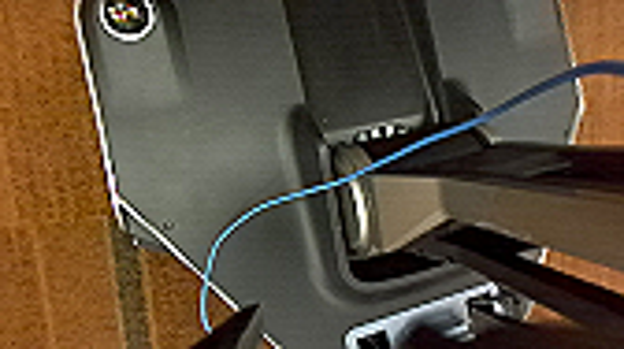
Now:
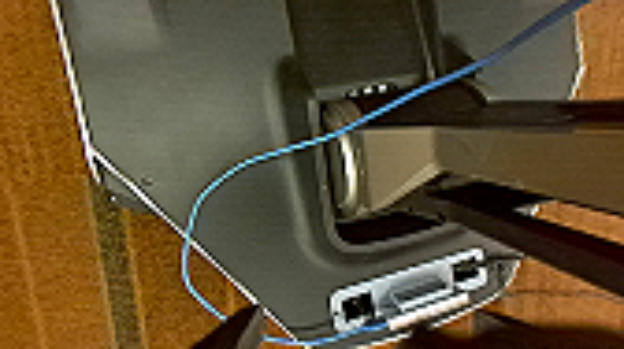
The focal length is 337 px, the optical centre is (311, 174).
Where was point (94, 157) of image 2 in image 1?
[120, 205]
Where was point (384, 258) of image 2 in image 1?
[398, 295]
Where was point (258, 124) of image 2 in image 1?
[272, 169]
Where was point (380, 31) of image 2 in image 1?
[384, 77]
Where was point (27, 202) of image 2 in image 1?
[50, 243]
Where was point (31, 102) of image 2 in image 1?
[57, 148]
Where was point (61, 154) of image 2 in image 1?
[83, 196]
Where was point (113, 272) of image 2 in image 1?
[130, 310]
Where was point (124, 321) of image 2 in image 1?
out of view
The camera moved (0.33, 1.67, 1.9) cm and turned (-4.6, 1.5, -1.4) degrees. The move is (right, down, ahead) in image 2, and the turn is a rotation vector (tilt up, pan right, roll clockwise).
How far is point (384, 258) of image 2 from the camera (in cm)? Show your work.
Match in image 1: (398, 295)
Lens distortion: small
Corrected for the turn = (398, 295) rotated by (4.6, -1.5, 1.4) degrees = (384, 267)
Parallax in y = 267 - 258 = 9 px, too small to triangulate
Estimated depth ~ 40.4 cm
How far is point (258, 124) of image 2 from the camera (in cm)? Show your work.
Match in image 1: (272, 169)
Lens distortion: small
Corrected for the turn = (272, 169) rotated by (4.6, -1.5, 1.4) degrees = (263, 141)
Parallax in y = 141 - 124 = 17 px
Pixels from centre = 141 - 174 = -33 px
Depth = (focal length * move down - pixels from centre * move ahead) / parallax = (337 * 1.67 - (-33) * 1.9) / 17 = (562.79 - (-62.7)) / 17 = 625.49 / 17 = 36.8 cm
